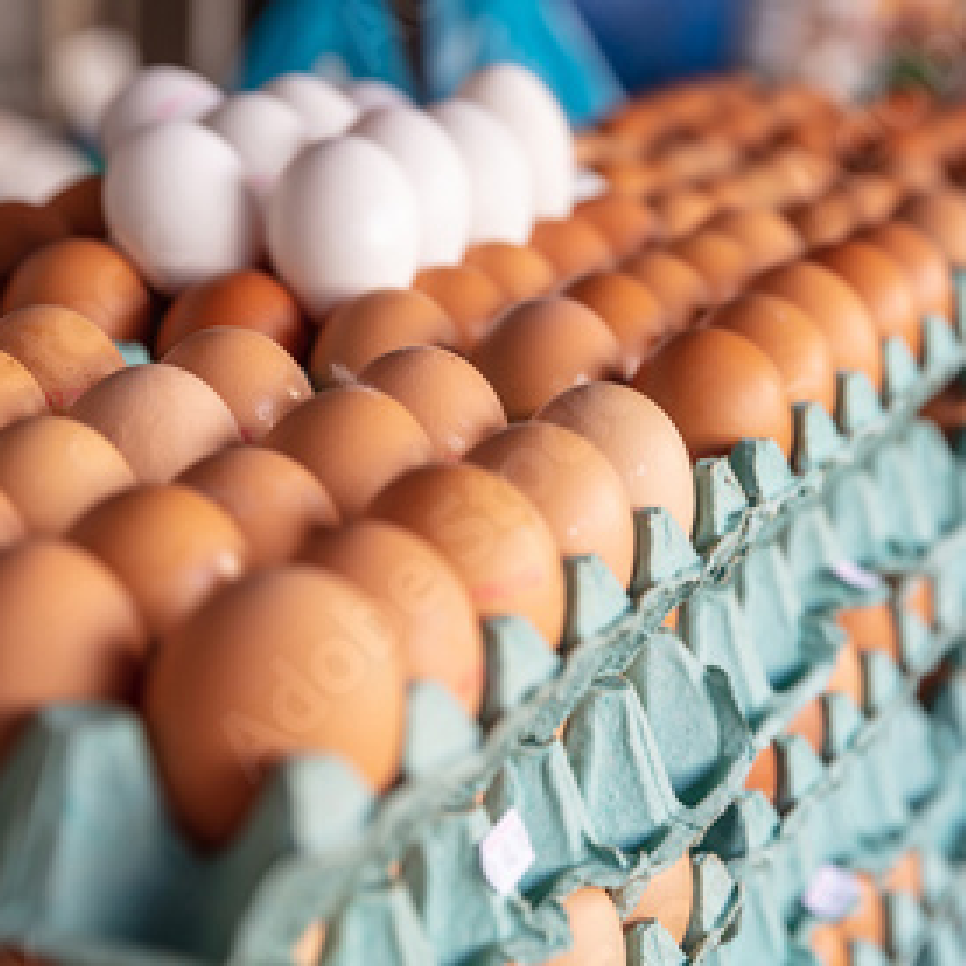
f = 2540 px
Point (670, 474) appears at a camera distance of 0.579 m.
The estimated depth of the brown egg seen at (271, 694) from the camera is 0.473 m.
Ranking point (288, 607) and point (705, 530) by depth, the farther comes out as point (705, 530).
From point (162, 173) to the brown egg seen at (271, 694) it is 0.239 m.
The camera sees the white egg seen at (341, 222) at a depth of 0.657 m.
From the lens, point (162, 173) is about 0.673 m away.
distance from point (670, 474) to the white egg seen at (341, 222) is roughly 0.129 m
